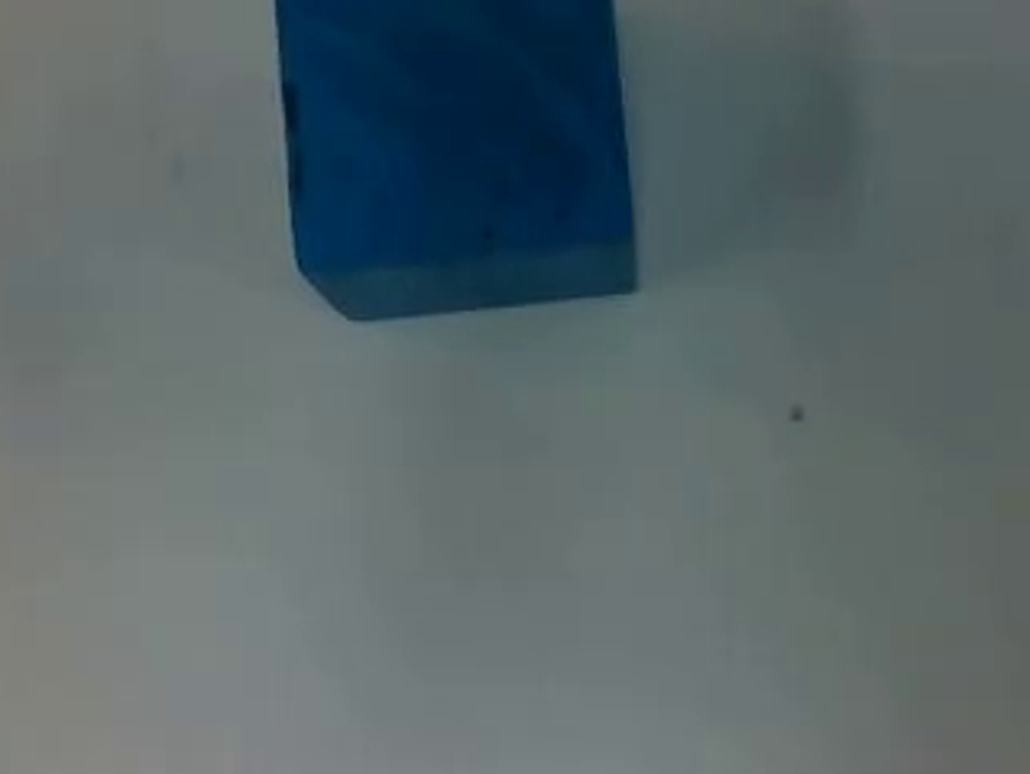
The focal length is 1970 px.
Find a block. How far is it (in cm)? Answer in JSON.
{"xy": [445, 53], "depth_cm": 29.1}
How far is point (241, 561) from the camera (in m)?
0.33
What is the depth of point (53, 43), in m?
0.34
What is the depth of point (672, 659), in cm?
32.7
